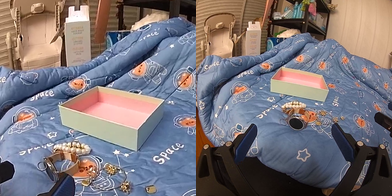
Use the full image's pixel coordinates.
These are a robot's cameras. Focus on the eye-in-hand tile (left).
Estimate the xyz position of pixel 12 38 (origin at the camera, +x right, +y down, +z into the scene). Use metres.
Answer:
(-0.736, -0.499, 1.306)

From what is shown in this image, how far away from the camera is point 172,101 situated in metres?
0.487

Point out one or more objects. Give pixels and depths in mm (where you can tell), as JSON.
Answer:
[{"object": "high chair", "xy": [37, 28], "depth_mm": 1428}, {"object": "pearl bracelet", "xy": [72, 148]}, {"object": "white tall carton", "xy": [77, 39], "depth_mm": 779}, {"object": "thin chain", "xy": [115, 179]}, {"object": "small gold stud", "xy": [151, 189], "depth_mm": 222}]

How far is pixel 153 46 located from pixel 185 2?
0.462 meters

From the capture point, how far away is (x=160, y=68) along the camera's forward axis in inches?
19.83

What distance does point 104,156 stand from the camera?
0.305 meters

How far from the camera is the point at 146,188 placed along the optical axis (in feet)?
0.738

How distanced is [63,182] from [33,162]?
23.0cm

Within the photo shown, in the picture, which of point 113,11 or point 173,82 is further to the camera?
point 113,11

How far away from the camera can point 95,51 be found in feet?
4.857

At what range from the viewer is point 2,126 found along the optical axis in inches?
16.56

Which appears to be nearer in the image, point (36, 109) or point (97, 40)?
point (36, 109)

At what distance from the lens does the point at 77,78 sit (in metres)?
0.574

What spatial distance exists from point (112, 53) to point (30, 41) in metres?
1.054

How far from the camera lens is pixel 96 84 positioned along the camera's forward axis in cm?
56.4

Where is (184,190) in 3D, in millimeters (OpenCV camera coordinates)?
(118, 133, 209)

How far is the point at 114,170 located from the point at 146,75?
33.5cm

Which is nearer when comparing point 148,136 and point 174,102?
point 148,136
